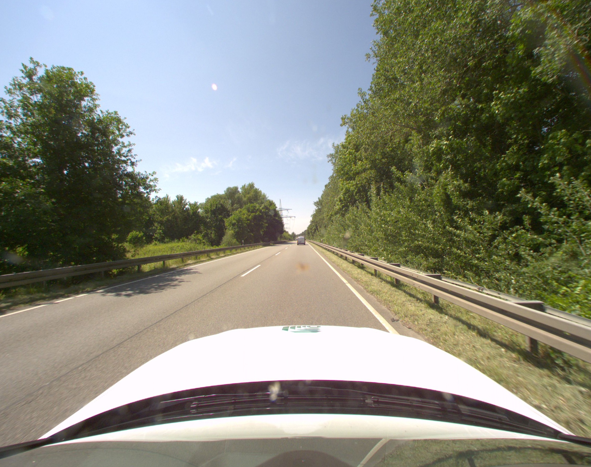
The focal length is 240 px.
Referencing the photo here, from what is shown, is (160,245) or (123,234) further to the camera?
(160,245)

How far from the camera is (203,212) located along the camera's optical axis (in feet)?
195

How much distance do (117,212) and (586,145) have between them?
17.6 metres

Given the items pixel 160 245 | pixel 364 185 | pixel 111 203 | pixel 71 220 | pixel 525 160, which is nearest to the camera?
pixel 525 160

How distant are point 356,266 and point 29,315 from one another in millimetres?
10457

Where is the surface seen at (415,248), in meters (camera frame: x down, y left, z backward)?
(0.63, -5.02, -9.84)

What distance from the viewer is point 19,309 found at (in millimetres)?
5554

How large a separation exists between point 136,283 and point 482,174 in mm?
13746

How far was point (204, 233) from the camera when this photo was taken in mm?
57913

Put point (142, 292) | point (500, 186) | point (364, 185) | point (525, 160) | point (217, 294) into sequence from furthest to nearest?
point (364, 185)
point (500, 186)
point (525, 160)
point (142, 292)
point (217, 294)

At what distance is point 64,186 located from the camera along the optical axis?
9321mm

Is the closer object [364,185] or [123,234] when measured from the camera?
[123,234]

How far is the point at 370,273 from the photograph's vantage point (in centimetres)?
881

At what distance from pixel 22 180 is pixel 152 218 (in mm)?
5113

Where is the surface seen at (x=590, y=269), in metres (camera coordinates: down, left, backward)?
(0.59, -4.94, -3.91)

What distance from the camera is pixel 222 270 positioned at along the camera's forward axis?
11.7 meters

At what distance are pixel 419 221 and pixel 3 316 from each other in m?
11.2

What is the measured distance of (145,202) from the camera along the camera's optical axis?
40.7ft

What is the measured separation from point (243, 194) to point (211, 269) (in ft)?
189

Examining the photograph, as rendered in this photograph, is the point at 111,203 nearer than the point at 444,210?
No

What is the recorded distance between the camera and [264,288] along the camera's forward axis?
23.4 feet

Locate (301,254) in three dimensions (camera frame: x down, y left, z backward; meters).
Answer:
(1.89, -0.61, -21.96)

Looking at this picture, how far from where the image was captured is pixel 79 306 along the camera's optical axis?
562 centimetres
